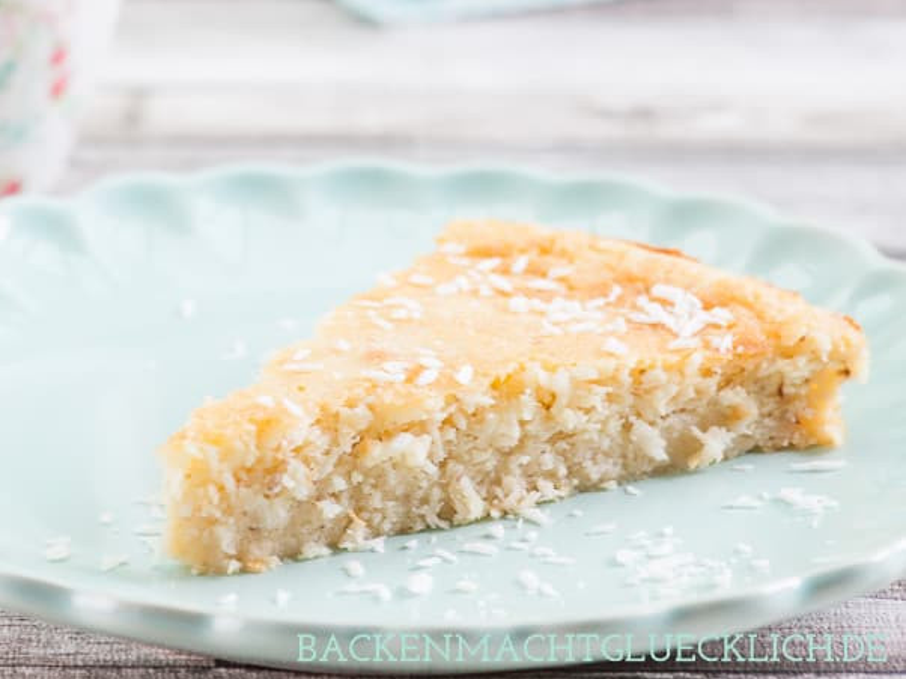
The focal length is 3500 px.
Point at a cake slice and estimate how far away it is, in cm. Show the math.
Location: (500, 395)
Edge pixels: (169, 473), (843, 316)
Apparent size = √((843 − 169)² + (473 − 316)²) = 692 px
True size ≈ 11.5 cm
Distance = focal length × true size / apparent size = 3500 × 11.5 / 692 = 58.2 cm
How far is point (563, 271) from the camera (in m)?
0.613
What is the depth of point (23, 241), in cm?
64.7
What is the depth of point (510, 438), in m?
0.575
